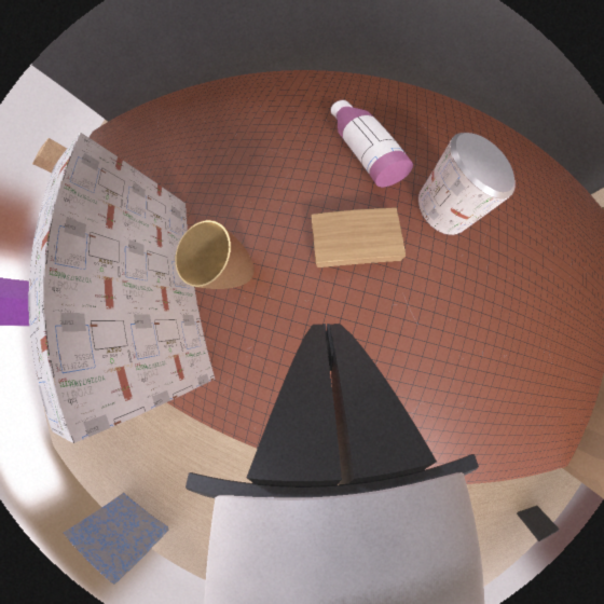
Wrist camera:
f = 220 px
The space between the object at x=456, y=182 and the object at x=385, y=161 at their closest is 2 centimetres.
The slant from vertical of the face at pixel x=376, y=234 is 90°.
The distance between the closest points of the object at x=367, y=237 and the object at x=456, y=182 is 4 centimetres.
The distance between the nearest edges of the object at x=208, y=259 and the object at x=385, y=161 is 16 centimetres.
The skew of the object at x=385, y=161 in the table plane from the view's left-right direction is 67°.
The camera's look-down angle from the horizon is 80°.
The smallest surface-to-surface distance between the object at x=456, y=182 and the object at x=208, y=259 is 20 centimetres.
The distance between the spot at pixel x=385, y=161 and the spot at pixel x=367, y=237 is 9 centimetres.
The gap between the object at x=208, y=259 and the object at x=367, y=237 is 7 centimetres.
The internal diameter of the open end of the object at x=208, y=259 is 6 centimetres.
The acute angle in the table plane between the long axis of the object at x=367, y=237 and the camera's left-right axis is 5°.
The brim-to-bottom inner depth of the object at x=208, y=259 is 8 centimetres.
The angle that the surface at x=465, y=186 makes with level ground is 89°.
